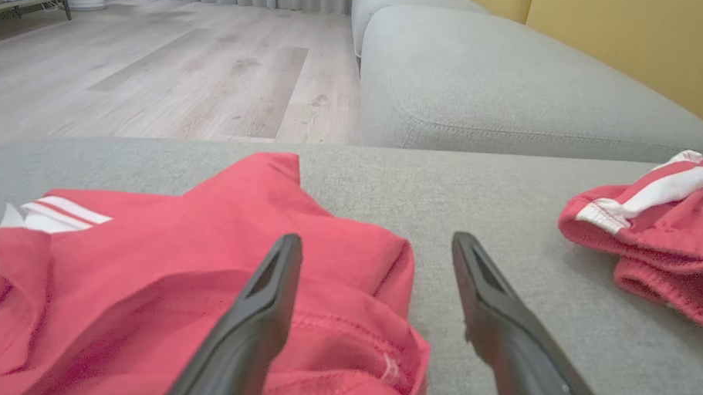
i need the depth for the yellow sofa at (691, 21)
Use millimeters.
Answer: Looks like 693 millimeters.
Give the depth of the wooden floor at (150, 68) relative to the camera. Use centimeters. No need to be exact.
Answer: The camera is 165 centimeters from the wooden floor at (150, 68).
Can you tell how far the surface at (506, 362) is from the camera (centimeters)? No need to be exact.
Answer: Looks like 7 centimeters.
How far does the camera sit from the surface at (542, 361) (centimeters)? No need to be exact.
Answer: The depth is 6 centimeters.
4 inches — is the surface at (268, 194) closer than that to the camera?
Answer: No.
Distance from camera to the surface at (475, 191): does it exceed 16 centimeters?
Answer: Yes.
